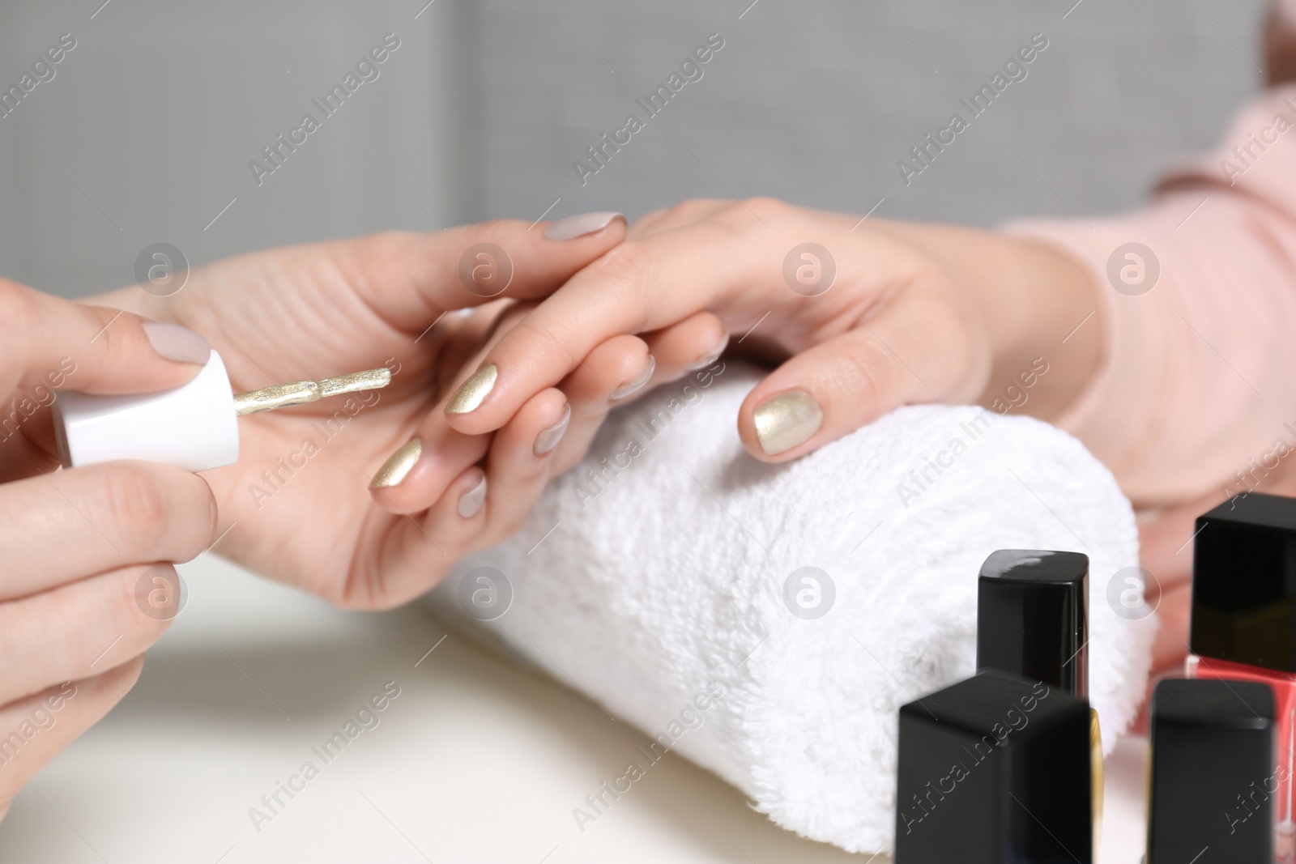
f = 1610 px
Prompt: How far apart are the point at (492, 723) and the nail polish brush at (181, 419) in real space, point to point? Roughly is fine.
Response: 4 inches

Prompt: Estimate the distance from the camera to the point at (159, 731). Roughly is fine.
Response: 14 inches

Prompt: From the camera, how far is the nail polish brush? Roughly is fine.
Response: 12 inches

